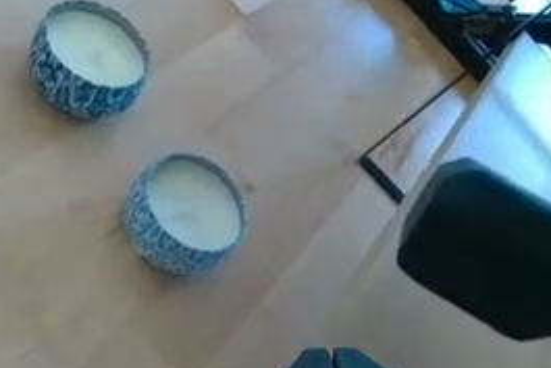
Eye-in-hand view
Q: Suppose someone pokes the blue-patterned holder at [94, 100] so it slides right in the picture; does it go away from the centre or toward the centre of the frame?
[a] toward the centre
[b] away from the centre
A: a
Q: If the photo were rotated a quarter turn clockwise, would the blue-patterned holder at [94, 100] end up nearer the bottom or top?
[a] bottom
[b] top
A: b
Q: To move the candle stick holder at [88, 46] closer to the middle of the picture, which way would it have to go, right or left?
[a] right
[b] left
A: a
